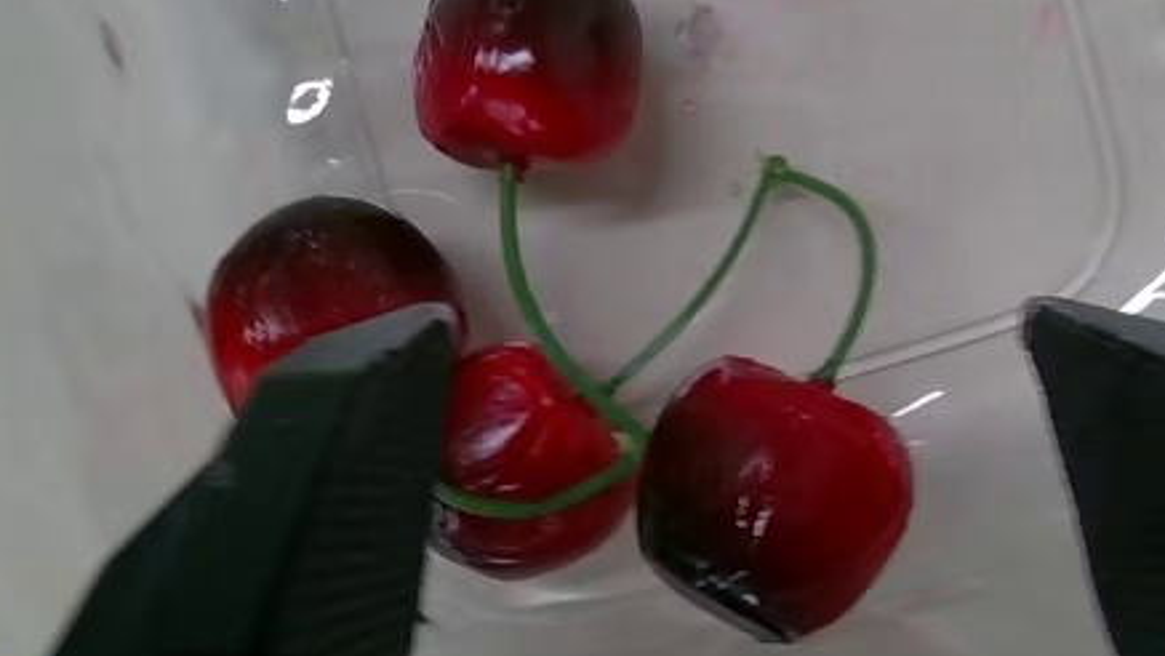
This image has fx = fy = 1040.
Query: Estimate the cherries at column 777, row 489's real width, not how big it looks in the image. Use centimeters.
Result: 3.1 centimeters
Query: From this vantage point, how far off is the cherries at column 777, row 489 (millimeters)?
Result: 113 millimeters
